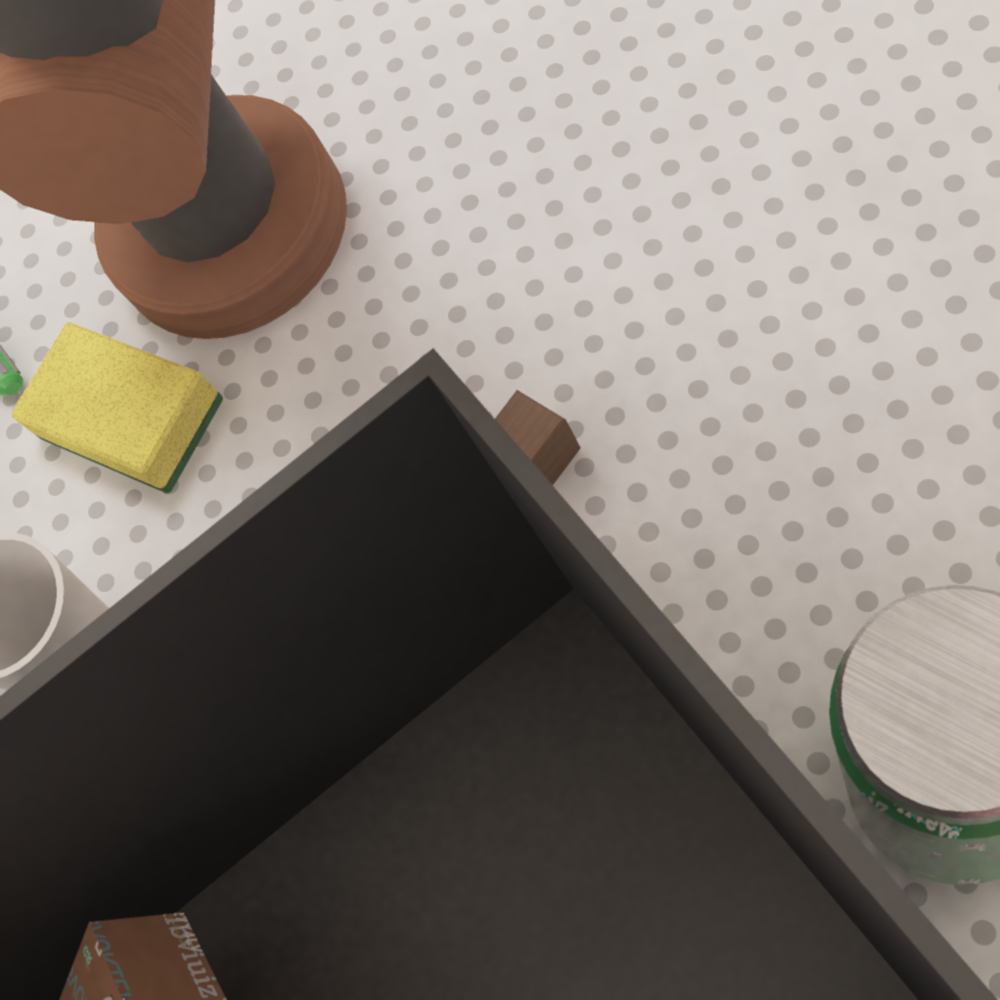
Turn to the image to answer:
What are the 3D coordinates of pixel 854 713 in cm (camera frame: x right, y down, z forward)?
(11.6, 7.0, 50.5)

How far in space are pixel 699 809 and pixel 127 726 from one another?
0.24 m

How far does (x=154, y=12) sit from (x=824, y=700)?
0.40 meters

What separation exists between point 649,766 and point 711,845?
0.04 metres

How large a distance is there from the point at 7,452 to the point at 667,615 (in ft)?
1.17

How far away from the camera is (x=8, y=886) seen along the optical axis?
56.6cm

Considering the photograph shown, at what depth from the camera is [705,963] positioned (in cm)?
61.2

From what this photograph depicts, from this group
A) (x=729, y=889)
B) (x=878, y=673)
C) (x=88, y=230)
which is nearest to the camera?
(x=878, y=673)

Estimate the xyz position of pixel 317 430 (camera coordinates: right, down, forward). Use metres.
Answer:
(-0.089, -0.034, 0.752)

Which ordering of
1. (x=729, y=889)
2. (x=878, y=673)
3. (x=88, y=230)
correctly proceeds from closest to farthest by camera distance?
(x=878, y=673), (x=729, y=889), (x=88, y=230)

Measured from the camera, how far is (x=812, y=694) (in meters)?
0.64

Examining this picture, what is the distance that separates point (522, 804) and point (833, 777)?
0.426 feet

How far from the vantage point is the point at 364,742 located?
66.7 cm

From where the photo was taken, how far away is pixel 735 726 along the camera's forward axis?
1.389 feet

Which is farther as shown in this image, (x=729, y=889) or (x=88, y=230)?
(x=88, y=230)

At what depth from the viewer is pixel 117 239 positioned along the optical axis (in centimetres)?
78.2

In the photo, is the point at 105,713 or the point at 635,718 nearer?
the point at 105,713

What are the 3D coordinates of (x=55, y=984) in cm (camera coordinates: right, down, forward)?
(-18.8, 20.5, 65.4)

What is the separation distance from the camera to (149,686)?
524mm

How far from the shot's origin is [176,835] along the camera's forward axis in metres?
0.62

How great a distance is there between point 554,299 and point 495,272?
0.116 feet

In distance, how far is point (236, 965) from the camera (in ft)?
2.17
